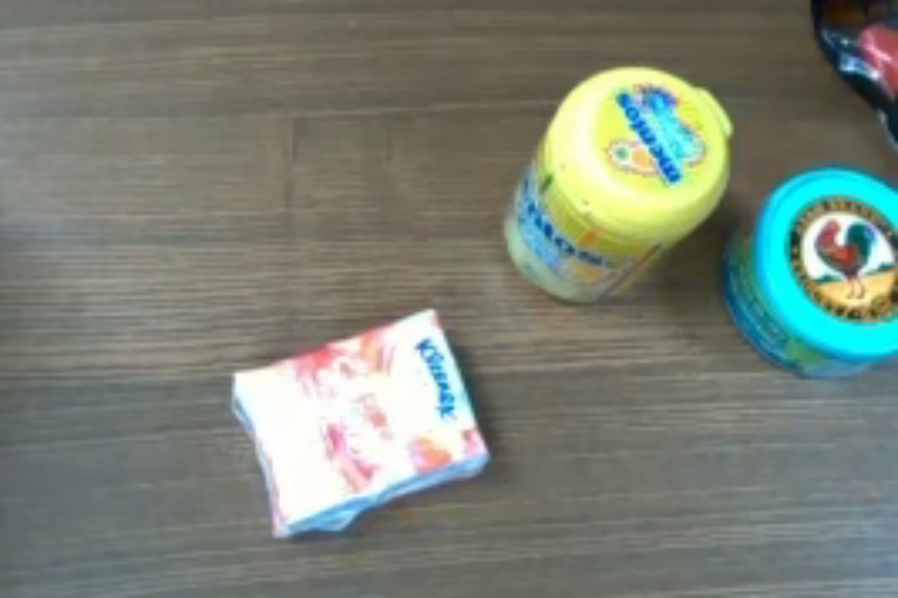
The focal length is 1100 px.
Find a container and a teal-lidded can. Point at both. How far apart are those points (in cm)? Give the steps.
Container: at (623, 176), depth ≈ 33.0 cm
Teal-lidded can: at (835, 270), depth ≈ 39.4 cm
Offset in the image plane ≈ 9.5 cm
Depth offset = 39.4 − 33.0 = 6.4 cm
Distance = √(offset in the image plane² + depth offset²) = √(9.5² + 6.4²) = 11.5 cm
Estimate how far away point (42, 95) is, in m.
0.41
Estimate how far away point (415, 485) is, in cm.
35.9
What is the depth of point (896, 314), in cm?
39.0
